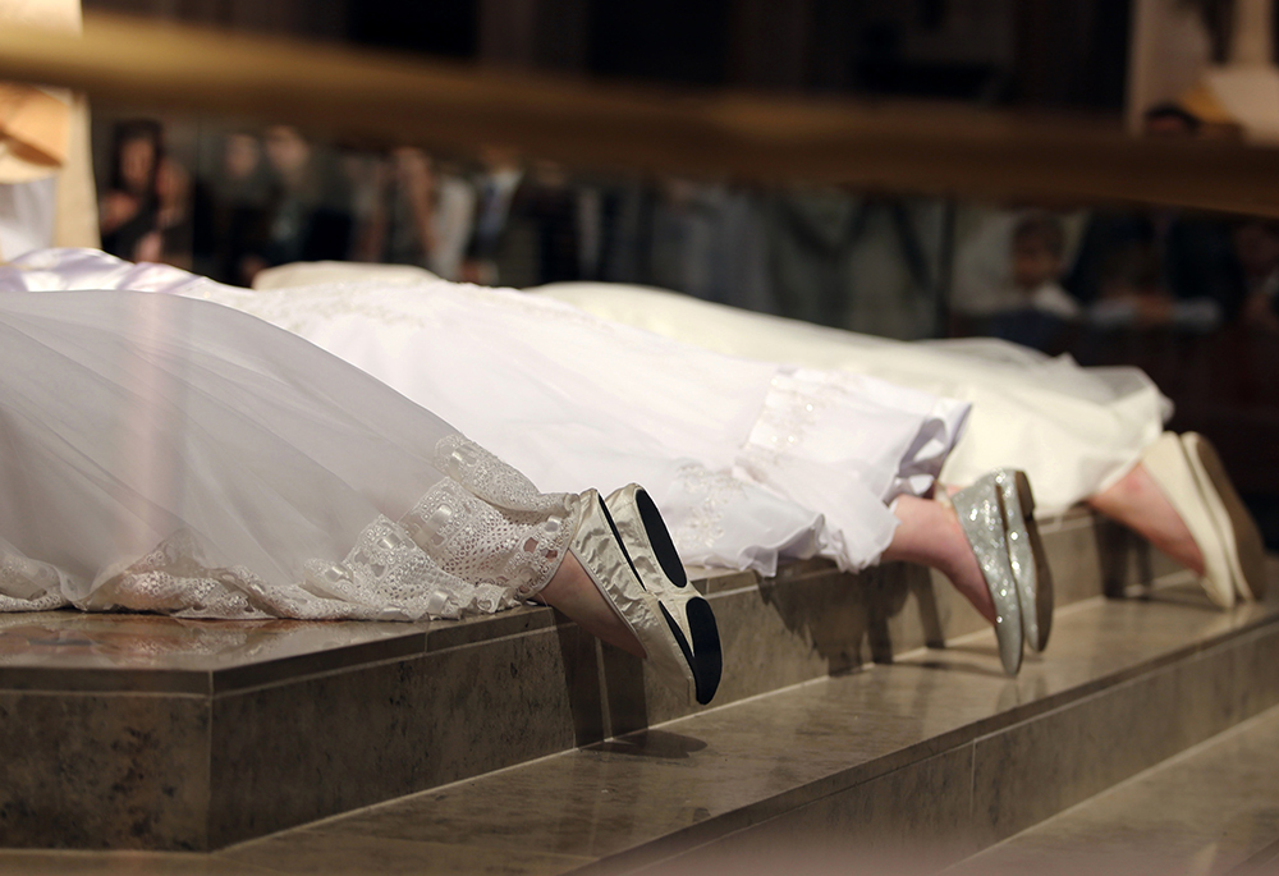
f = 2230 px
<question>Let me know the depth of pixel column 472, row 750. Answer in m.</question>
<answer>2.11</answer>
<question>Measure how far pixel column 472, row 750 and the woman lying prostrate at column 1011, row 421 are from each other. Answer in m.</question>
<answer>1.31</answer>
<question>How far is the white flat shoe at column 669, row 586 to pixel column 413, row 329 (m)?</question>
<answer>0.57</answer>
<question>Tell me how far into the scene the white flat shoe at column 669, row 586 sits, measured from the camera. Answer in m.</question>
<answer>2.08</answer>
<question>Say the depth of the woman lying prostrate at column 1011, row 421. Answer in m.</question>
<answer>3.18</answer>
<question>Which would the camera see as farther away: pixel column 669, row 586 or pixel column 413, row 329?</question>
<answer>pixel column 413, row 329</answer>
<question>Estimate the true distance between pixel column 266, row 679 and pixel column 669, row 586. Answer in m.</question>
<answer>0.39</answer>
